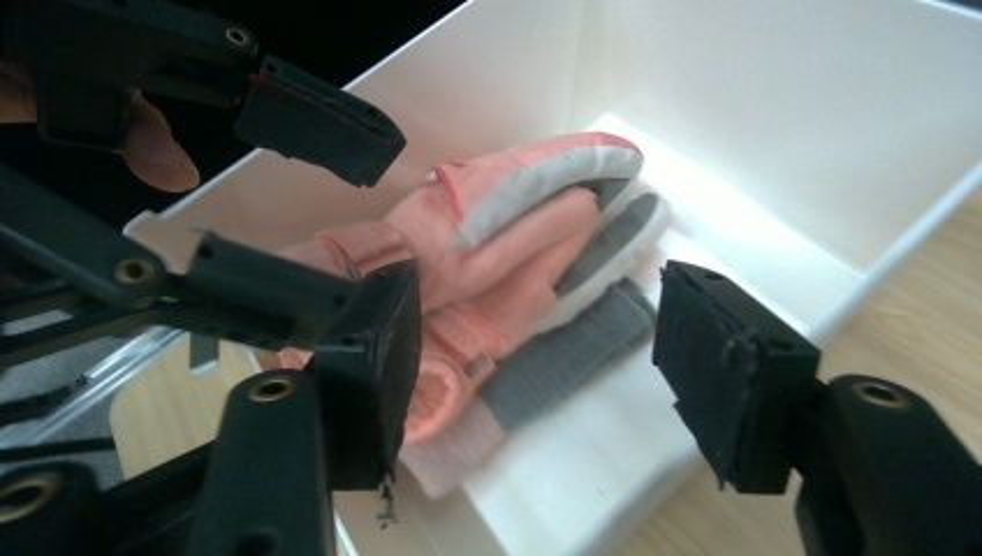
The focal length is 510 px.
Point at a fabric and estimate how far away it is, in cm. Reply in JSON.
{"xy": [568, 355], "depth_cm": 28.3}
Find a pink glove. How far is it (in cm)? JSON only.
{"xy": [475, 330], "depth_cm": 24.3}
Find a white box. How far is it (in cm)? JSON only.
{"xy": [795, 107], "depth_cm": 24.6}
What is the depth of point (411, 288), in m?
0.096
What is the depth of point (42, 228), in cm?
8.9
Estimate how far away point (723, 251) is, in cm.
30.5
